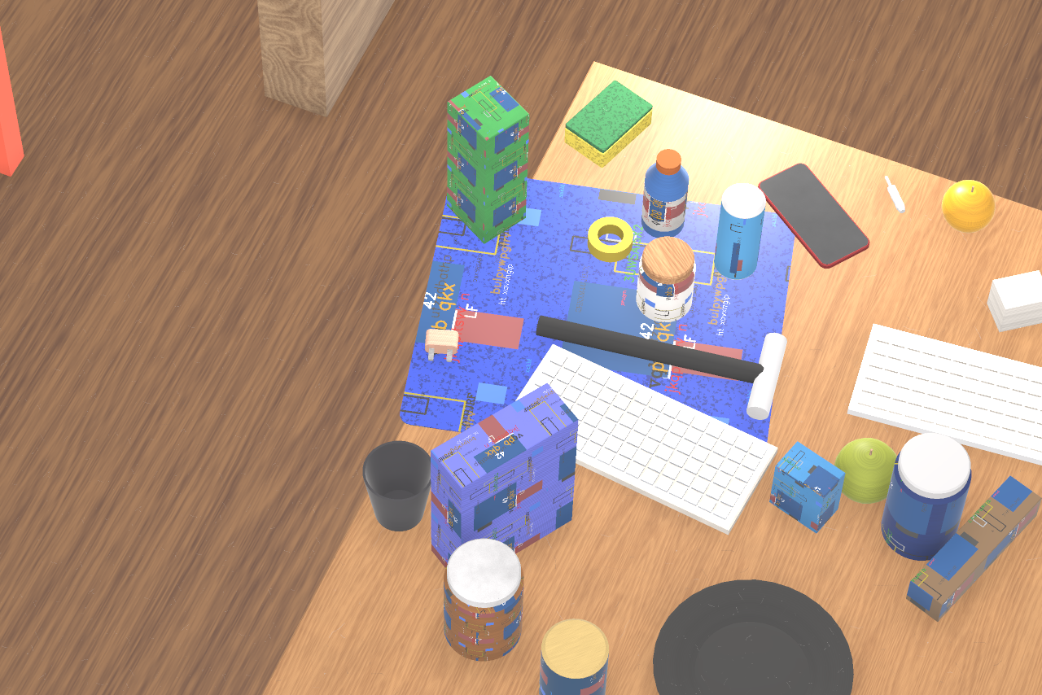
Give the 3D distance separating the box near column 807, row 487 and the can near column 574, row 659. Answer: approximately 1.2 feet
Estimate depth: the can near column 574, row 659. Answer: approximately 10.9 feet
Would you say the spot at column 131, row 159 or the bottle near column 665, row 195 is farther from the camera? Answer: the spot at column 131, row 159
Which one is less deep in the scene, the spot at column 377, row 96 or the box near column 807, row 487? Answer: the box near column 807, row 487
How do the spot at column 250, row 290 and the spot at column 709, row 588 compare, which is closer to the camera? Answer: the spot at column 709, row 588
